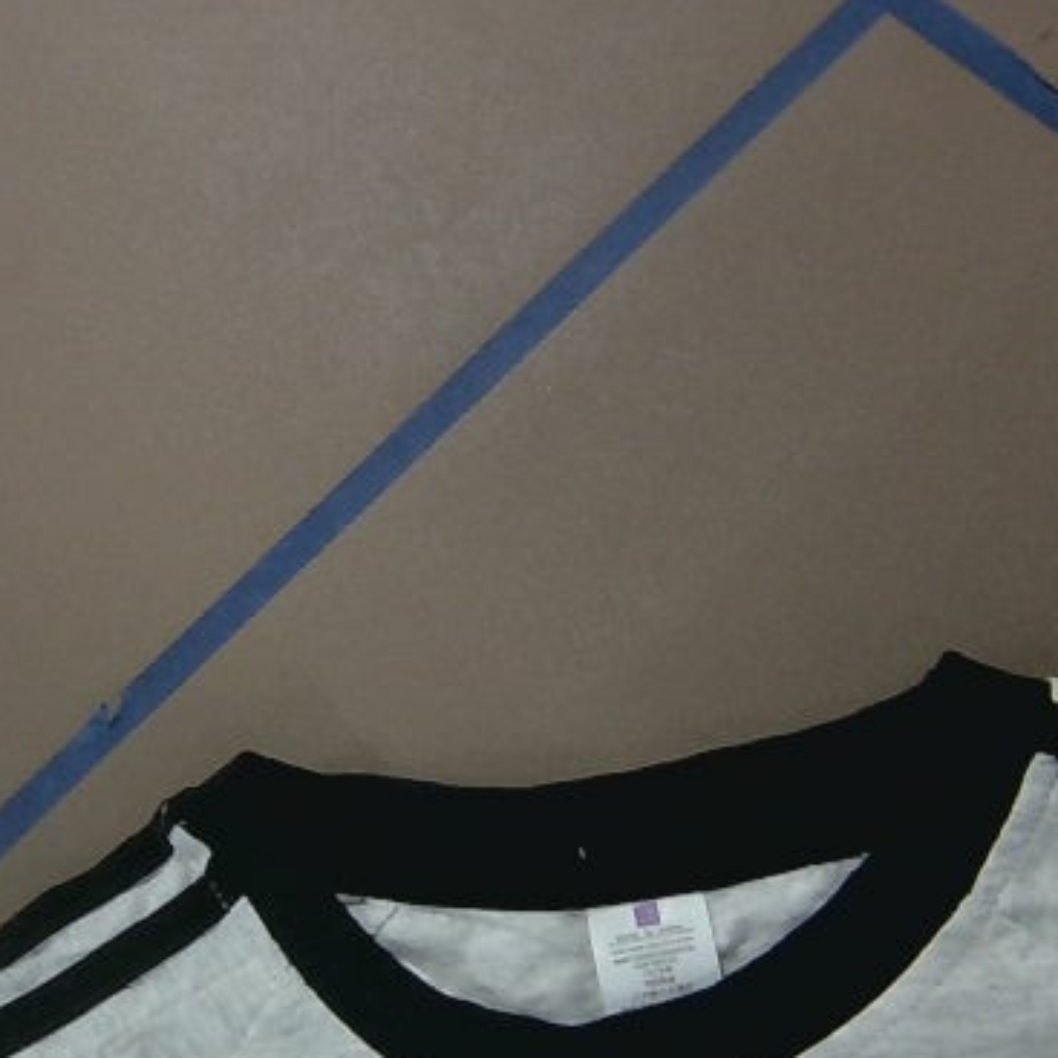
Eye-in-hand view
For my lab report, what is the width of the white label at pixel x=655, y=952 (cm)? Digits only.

2.6

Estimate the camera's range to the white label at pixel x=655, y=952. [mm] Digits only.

289

